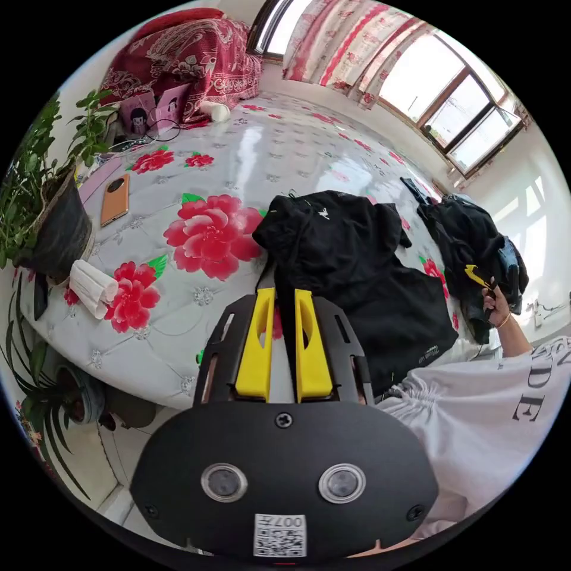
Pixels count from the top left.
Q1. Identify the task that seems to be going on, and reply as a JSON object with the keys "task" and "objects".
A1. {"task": "handling or folding clothes", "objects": ["black garment", "pile of dark clothes"]}

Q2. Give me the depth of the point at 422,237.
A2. 28.9 in

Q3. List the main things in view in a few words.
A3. dark clothes, flowered cover, potted plants, phone, curtain, windows, red patterned cloth, grippers, person

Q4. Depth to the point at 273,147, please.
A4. 23.5 in

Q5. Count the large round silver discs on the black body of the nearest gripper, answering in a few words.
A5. two discs

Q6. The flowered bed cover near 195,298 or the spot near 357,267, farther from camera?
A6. The spot near 357,267

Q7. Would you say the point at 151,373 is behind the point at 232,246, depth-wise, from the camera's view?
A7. No

